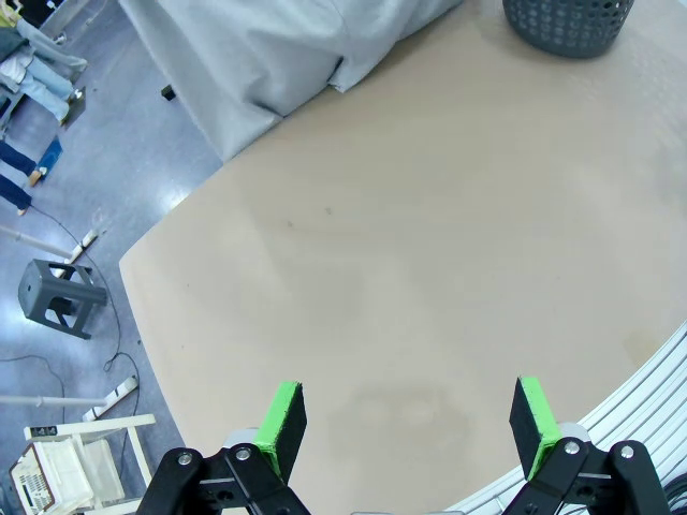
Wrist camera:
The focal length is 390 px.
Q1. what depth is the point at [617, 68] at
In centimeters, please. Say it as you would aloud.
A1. Forty-three centimetres

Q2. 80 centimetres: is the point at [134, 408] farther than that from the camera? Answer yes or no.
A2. Yes

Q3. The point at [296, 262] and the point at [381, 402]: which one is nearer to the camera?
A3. The point at [381, 402]

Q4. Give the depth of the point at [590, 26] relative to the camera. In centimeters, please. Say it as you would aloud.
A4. Thirty-seven centimetres

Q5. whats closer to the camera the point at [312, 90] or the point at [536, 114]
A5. The point at [536, 114]

